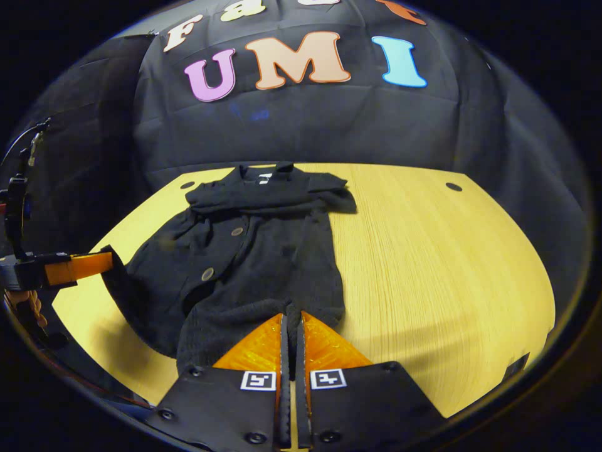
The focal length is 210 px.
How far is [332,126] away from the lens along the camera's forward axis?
2.243 ft

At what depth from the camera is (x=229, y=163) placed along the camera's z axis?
2.716ft

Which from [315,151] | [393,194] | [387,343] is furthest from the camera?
[315,151]

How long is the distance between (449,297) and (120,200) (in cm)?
146.3

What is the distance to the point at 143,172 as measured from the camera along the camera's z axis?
2.890 ft

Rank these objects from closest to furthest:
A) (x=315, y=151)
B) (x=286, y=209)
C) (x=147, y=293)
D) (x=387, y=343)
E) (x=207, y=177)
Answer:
(x=387, y=343) → (x=147, y=293) → (x=286, y=209) → (x=207, y=177) → (x=315, y=151)

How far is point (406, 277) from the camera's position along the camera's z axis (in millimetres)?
245

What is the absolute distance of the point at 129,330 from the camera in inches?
6.52

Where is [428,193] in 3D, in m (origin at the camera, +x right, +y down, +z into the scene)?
(0.328, -0.102, 0.455)

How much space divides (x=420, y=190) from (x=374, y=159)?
1.051ft

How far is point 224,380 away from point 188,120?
1.02 metres

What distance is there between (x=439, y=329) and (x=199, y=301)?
289 millimetres

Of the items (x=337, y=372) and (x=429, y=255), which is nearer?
(x=337, y=372)

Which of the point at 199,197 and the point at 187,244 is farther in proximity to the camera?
the point at 199,197

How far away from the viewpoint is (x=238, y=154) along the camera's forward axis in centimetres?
80.1

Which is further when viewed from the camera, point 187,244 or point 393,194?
point 393,194

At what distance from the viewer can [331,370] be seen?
2.55 inches

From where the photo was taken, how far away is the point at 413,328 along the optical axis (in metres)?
0.18

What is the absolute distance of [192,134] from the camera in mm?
756

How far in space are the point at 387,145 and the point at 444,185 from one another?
11.35 inches

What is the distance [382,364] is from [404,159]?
819mm

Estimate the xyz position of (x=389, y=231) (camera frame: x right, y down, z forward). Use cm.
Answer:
(15.0, 0.8, 32.8)

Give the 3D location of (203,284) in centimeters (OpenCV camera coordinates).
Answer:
(-11.8, 7.8, 22.2)
